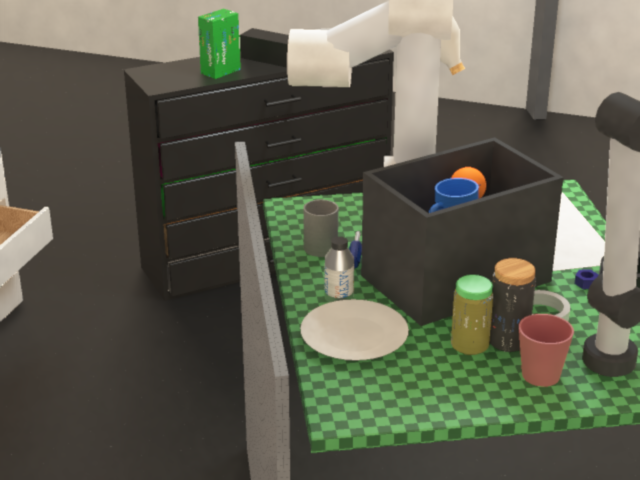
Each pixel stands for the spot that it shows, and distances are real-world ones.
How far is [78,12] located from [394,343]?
3.553 metres

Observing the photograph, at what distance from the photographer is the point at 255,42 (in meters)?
3.296

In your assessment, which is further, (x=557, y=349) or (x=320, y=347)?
(x=320, y=347)

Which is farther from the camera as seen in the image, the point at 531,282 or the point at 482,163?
the point at 482,163

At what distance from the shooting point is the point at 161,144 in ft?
10.410

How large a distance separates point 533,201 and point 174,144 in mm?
1369

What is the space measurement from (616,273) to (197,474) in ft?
4.202

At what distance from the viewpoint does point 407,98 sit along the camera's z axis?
224.4 cm

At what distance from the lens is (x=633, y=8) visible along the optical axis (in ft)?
14.245

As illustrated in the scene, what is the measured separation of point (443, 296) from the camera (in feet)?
6.775

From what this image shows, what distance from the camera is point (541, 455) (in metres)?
2.815

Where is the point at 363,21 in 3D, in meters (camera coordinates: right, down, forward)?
(0.083, -0.416, 2.213)

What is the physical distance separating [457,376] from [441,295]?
17.7 centimetres

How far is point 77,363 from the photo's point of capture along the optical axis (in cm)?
314.5

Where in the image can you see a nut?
(585, 278)

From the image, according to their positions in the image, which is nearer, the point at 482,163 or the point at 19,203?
the point at 482,163

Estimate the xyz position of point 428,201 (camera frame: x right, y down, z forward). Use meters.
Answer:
(0.206, -0.073, 2.210)

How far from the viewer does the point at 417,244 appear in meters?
2.009

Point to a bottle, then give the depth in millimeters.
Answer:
(339, 271), 2098 millimeters
